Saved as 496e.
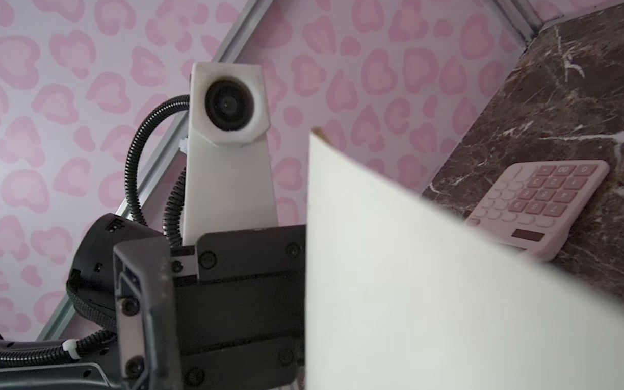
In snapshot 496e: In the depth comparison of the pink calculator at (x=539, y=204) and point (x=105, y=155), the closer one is the pink calculator at (x=539, y=204).
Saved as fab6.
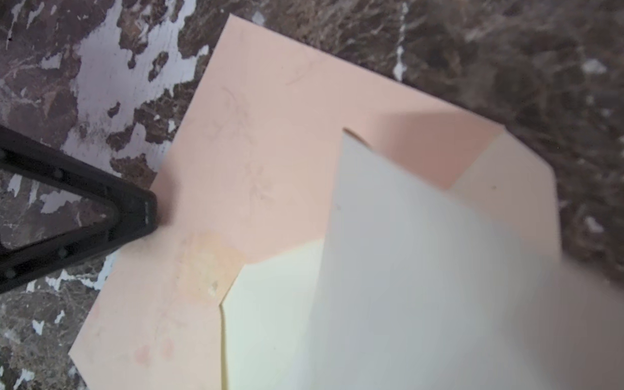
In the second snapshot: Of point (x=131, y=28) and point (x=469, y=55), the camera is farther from point (x=131, y=28).
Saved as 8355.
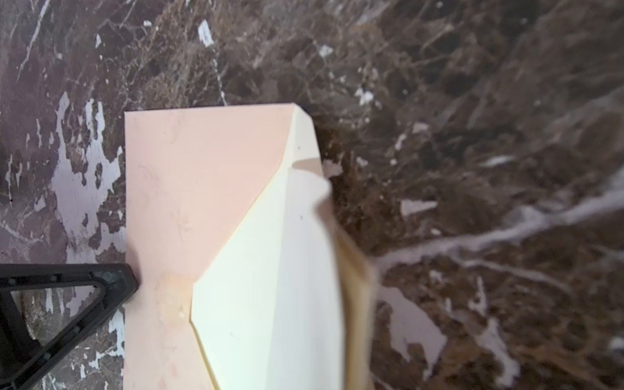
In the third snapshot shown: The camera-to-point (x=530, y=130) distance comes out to 83mm.
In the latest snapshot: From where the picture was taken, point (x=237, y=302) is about 136mm away.
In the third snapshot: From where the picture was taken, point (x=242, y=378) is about 134mm away.
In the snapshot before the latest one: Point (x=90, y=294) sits 156mm from the camera.
